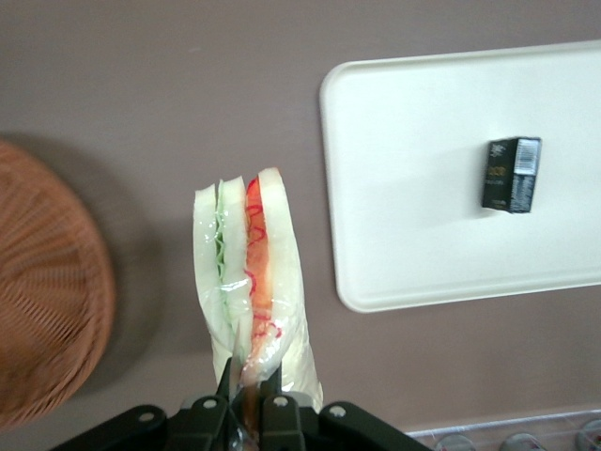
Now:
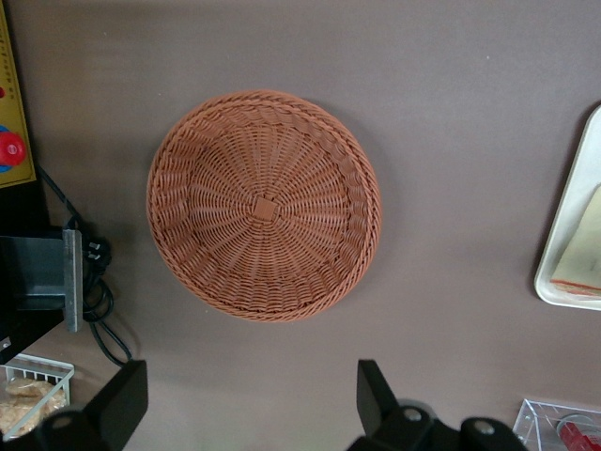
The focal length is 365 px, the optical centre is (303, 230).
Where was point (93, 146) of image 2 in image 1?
out of view
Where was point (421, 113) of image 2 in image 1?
[136, 130]
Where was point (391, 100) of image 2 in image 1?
[97, 122]
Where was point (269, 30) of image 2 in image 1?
out of view
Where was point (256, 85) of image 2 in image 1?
out of view
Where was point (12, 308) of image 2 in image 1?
out of view
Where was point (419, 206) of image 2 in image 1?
[173, 237]
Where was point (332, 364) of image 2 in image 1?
out of view
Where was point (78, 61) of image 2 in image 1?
out of view
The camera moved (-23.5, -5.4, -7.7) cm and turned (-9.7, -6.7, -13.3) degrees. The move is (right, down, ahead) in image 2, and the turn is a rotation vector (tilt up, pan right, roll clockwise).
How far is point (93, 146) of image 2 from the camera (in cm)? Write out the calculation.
Match in image 1: out of view, so can't triangulate
Depth ~ 50.0 cm
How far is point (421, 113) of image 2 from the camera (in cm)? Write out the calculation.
Match in image 1: (136, 130)
Lens distortion: small
Without the rotation = (136, 130) rotated by (9.7, 6.7, 13.3) degrees = (210, 33)
Shift in x = 210 - 421 = -211 px
Pixels from centre = 210 - 303 = -93 px
Depth = (focal length * move right - pixels from centre * move ahead) / shift = (365 * (-23.5) - (-93) * (-7.7)) / (-211) = (-8577.5 - 716.1) / (-211) = -9293.6 / (-211) = 44.0 cm
